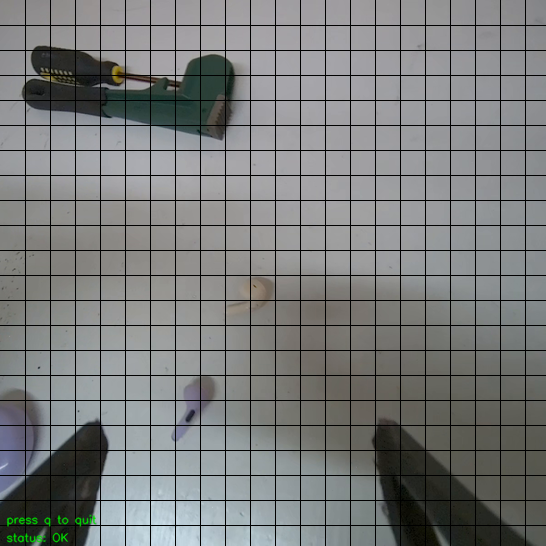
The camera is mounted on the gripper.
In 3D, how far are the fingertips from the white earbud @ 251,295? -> 11.3 cm
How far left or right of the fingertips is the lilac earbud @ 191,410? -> 2.8 cm to the left
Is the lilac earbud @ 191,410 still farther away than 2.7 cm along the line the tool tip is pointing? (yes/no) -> yes
